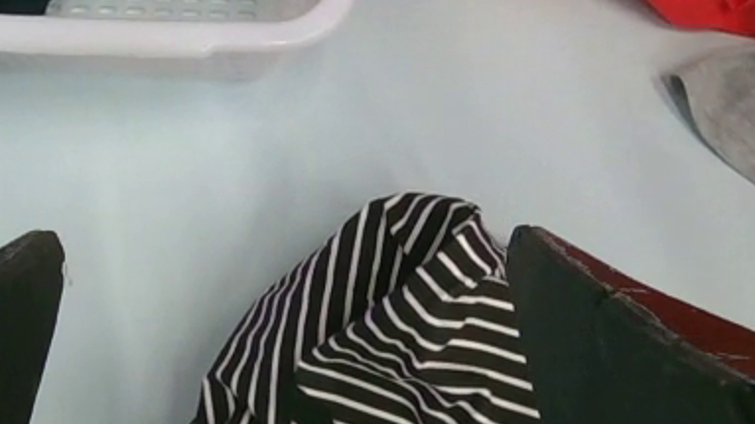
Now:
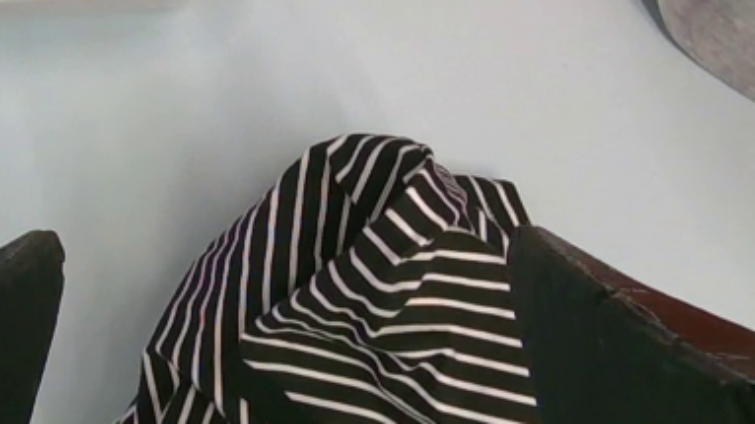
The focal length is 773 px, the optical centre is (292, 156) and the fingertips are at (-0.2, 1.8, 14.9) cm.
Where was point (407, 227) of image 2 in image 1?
[455, 268]
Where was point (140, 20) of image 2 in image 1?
[219, 87]
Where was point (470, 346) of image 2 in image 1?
[504, 392]
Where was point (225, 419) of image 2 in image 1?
out of view
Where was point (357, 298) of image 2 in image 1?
[407, 330]
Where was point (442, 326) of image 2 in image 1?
[480, 369]
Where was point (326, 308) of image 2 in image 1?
[378, 338]
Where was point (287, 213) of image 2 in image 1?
[345, 257]
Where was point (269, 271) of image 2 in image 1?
[326, 307]
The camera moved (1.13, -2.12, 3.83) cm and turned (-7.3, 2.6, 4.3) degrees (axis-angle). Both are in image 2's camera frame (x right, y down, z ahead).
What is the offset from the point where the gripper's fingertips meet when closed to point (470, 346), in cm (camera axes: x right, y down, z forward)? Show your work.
In image 1: (504, 392)
Lens distortion: small
Corrected for the turn = (504, 392) rotated by (7.3, -2.6, -4.3) degrees = (474, 271)
Disparity in y = 271 − 346 = -75 px
Pixels from centre = 271 − 156 = 115 px
Depth = (focal length × move down − pixels from centre × move ahead) ÷ disparity = (773 × (-2.12) − 115 × 3.83) ÷ (-75) = (-1638.76 − 440.45) ÷ (-75) = -2079.21 ÷ (-75) = 27.7 cm
Right of the camera = (x − centre x) × depth ÷ focal length = (470 − 292) × 27.7 ÷ 773 = 6.4 cm
Down from the camera = (y − centre y) × depth ÷ focal length = (346 − 156) × 27.7 ÷ 773 = 6.8 cm
Offset = (right, down, depth) − fingertips = (6.4, 6.8, 27.7) − (-0.2, 1.8, 14.9) = (6.6, 5.0, 12.8) cm
Between the fingers? no
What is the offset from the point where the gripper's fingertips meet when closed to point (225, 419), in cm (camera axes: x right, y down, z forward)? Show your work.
In image 1: out of view, so can't triangulate
Estimated depth ≈ 28.3 cm
Right of the camera = (x − centre x) × depth ÷ focal length = (225 − 292) × 28.3 ÷ 773 = -2.5 cm
Down from the camera = (y − centre y) × depth ÷ focal length = (419 − 156) × 28.3 ÷ 773 = 9.6 cm
Offset = (right, down, depth) − fingertips = (-2.5, 9.6, 28.3) − (-0.2, 1.8, 14.9) = (-2.3, 7.8, 13.4) cm
Between the fingers? no
